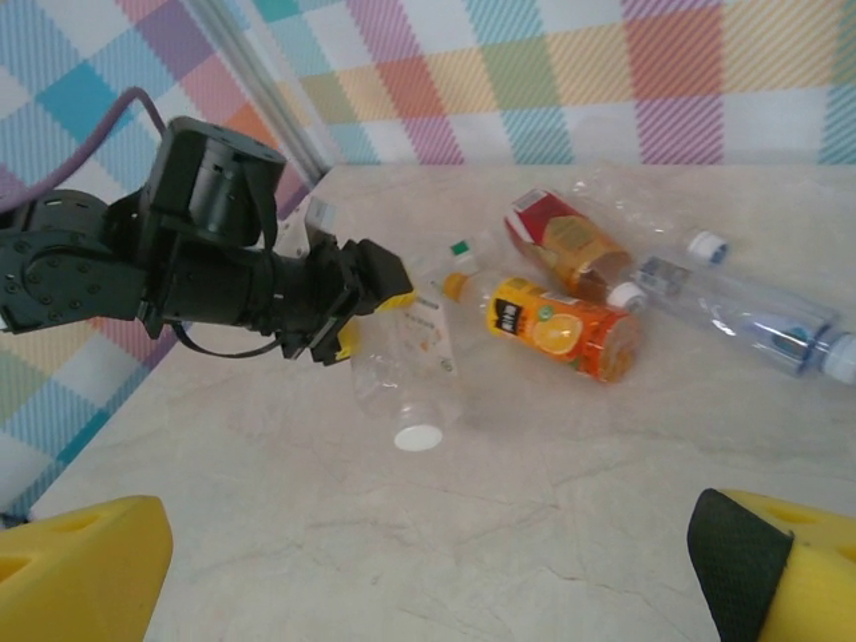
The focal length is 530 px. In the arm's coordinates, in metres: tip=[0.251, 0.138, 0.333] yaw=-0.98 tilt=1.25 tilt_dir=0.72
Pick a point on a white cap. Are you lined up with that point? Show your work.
White cap: pixel (839, 364)
Spot straight below the gripper: below the picture
Offset right in the picture ≈ 0.197 m
Offset up in the picture ≈ 0.191 m
Picture right, in the arm's axes = (cos(yaw), sin(yaw)) = (cos(-0.98), sin(-0.98)) = (0.557, -0.830)
Picture up, in the arm's axes = (-sin(yaw), cos(yaw)) = (0.830, 0.557)
Move = offset right * picture right + offset up * picture up = 0.197 * (0.557, -0.830) + 0.191 * (0.830, 0.557) = (0.268, -0.057) m
New position = tip + move = (0.251, 0.138) + (0.268, -0.057) = (0.519, 0.081) m
Distance to move = sqrt(0.268^2 + (-0.057)^2) = 0.274 m
Lined up (within 0.02 m)? 0.274 >= 0.02, so no
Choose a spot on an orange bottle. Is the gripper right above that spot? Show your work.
Orange bottle: pixel (593, 337)
Spot straight below the gripper: below the picture
Offset right in the picture ≈ 0.044 m
Offset up in the picture ≈ 0.247 m
Picture right, in the arm's axes = (cos(yaw), sin(yaw)) = (cos(-0.98), sin(-0.98)) = (0.557, -0.830)
Picture up, in the arm's axes = (-sin(yaw), cos(yaw)) = (0.830, 0.557)
Move = offset right * picture right + offset up * picture up = 0.044 * (0.557, -0.830) + 0.247 * (0.830, 0.557) = (0.230, 0.101) m
New position = tip + move = (0.251, 0.138) + (0.230, 0.101) = (0.481, 0.239) m
Distance to move = sqrt(0.230^2 + 0.101^2) = 0.251 m
Lined up (within 0.02 m)? 0.251 >= 0.02, so no
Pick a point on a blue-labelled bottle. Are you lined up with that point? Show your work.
Blue-labelled bottle: pixel (795, 333)
Spot straight below the gripper: below the picture
Offset right in the picture ≈ 0.182 m
Offset up in the picture ≈ 0.219 m
Picture right, in the arm's axes = (cos(yaw), sin(yaw)) = (cos(-0.98), sin(-0.98)) = (0.557, -0.830)
Picture up, in the arm's axes = (-sin(yaw), cos(yaw)) = (0.830, 0.557)
Move = offset right * picture right + offset up * picture up = 0.182 * (0.557, -0.830) + 0.219 * (0.830, 0.557) = (0.283, -0.029) m
New position = tip + move = (0.251, 0.138) + (0.283, -0.029) = (0.534, 0.109) m
Distance to move = sqrt(0.283^2 + (-0.029)^2) = 0.284 m
Lined up (within 0.02 m)? 0.284 >= 0.02, so no
